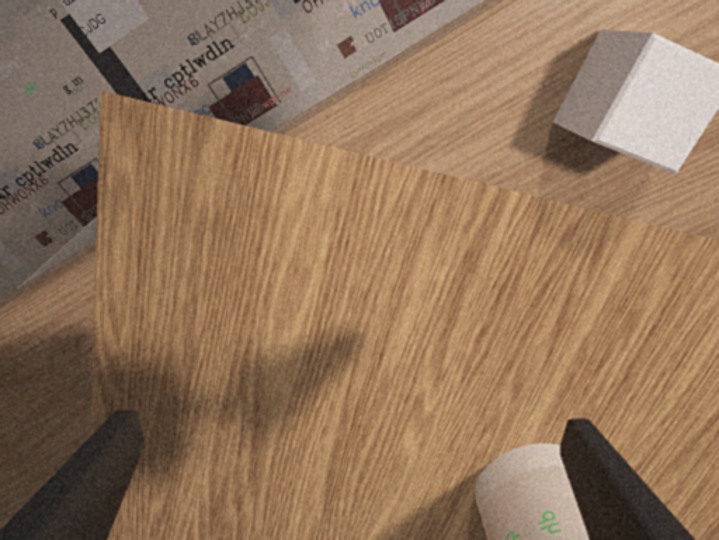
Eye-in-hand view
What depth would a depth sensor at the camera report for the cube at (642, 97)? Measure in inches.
6.0 inches
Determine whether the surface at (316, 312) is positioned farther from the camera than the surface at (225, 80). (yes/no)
No
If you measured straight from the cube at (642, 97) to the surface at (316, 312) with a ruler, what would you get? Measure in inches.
5.6 inches
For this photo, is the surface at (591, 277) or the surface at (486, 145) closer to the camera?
The surface at (486, 145)
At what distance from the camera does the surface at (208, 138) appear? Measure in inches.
7.2 inches
